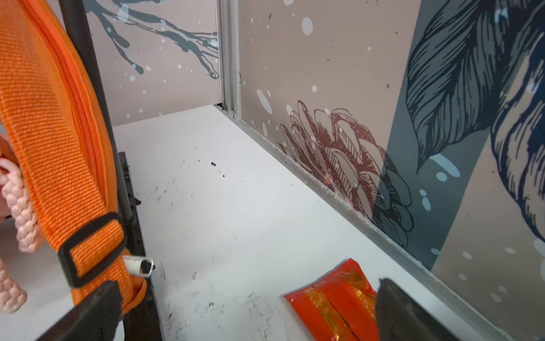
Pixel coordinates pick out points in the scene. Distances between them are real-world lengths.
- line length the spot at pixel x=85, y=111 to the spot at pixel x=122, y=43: 16.1 inches
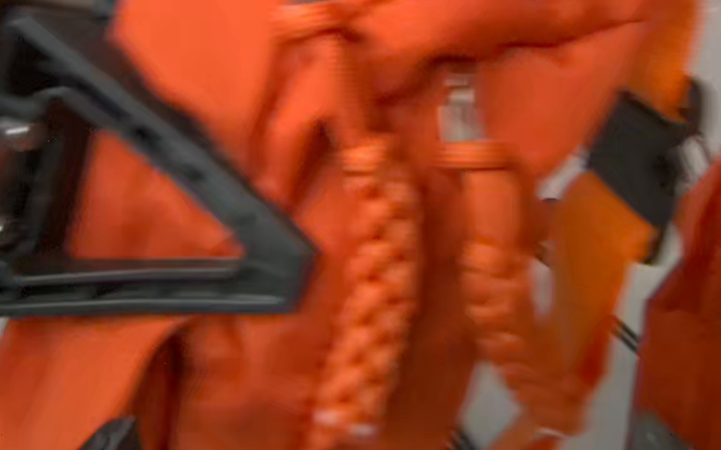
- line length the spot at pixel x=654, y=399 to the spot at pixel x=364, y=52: 11.6 inches
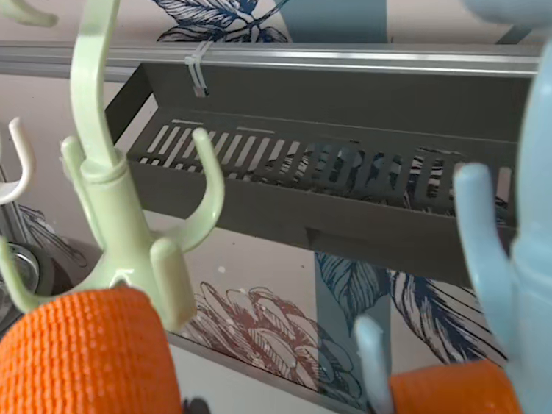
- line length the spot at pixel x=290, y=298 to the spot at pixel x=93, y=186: 20.7 inches
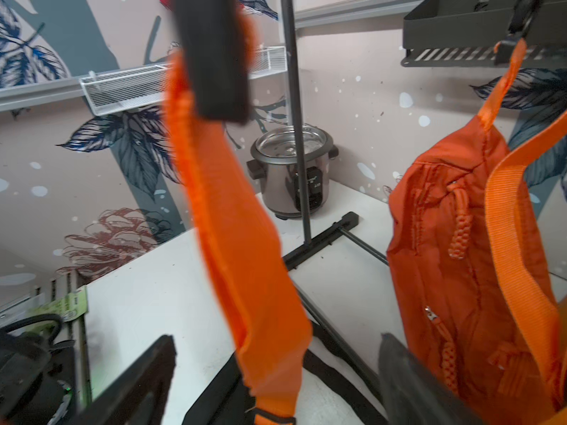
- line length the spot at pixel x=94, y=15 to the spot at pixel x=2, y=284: 21.9 inches
